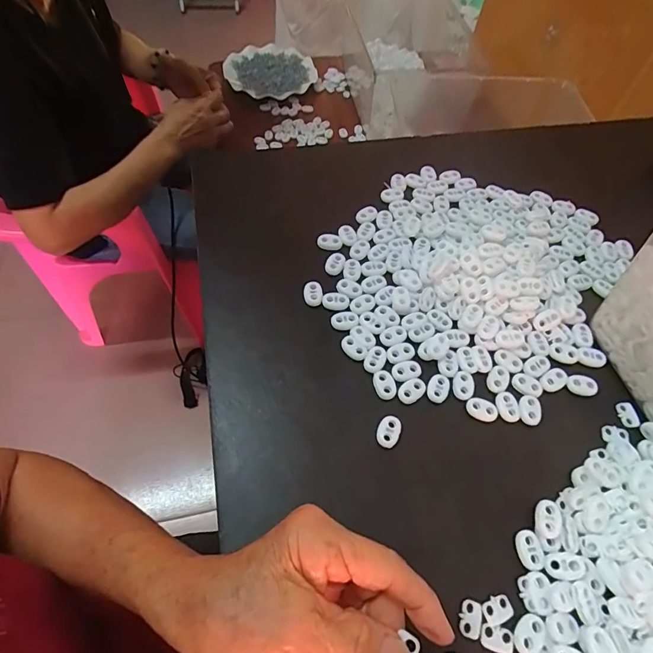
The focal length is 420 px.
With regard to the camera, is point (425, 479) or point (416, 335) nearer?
point (425, 479)

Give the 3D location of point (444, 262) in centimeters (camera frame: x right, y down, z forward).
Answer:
(9.7, -5.2, 34.7)

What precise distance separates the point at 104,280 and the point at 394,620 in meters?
1.000

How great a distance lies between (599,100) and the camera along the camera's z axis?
0.647 m

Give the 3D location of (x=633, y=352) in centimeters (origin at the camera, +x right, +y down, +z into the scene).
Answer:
(22.9, 1.9, 31.6)

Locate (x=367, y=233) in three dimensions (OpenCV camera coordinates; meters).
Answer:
(0.038, -0.086, 0.391)

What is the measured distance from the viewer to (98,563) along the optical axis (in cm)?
23.4

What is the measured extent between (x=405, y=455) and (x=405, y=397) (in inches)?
1.67

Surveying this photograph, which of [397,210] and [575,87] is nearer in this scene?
[397,210]

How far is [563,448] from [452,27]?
3.713ft

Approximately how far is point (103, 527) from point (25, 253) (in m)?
0.892

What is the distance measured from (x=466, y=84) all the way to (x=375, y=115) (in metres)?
0.171

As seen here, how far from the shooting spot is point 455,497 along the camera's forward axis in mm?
281

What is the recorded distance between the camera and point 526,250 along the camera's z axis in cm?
37.5

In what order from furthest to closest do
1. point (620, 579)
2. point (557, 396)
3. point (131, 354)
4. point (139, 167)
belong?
point (131, 354) → point (139, 167) → point (557, 396) → point (620, 579)

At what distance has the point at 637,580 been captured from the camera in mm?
243

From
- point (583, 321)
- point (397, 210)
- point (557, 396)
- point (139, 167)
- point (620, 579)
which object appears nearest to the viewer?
point (620, 579)

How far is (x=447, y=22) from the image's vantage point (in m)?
1.035

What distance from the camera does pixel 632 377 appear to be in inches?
12.64

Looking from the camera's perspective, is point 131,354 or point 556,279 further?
point 131,354

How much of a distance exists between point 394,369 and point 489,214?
19.5cm

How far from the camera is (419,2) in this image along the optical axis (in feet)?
3.367

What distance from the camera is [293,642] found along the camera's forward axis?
6.93 inches
